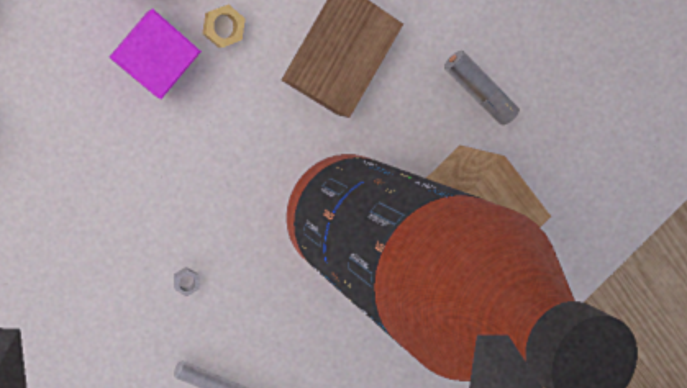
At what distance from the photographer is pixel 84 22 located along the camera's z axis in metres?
0.345

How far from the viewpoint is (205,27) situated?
1.181 ft

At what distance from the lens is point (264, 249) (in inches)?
15.86

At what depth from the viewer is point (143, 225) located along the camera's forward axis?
0.375 m

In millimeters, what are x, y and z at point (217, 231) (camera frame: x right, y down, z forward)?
(-70, 20, 391)

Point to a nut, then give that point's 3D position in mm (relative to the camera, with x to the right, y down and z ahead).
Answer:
(189, 288), at (-85, 51, 387)

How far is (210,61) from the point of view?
0.372 meters

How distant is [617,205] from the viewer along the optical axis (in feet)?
1.586

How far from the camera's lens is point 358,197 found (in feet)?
1.093

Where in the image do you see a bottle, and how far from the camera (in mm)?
(454, 277), 259 mm

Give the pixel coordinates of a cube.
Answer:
(154,54)

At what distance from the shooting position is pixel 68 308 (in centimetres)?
36.9
